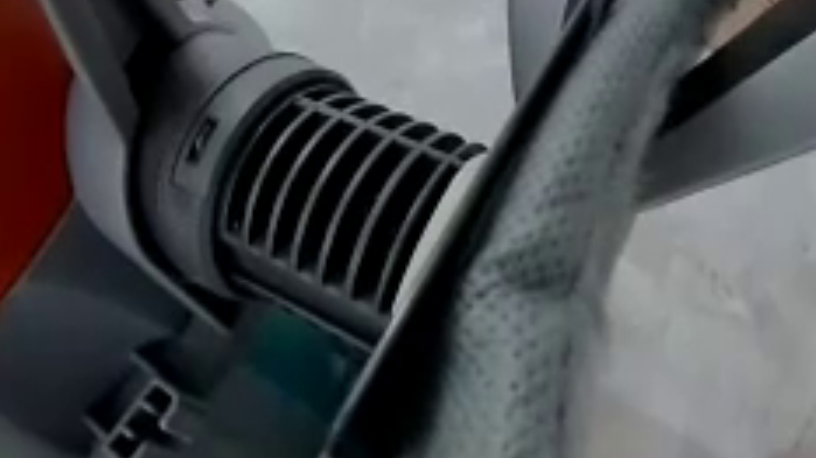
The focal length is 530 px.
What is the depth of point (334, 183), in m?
0.091
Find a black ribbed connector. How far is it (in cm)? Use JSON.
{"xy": [334, 187], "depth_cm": 9.1}
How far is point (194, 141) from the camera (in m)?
0.096
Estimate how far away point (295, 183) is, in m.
0.093
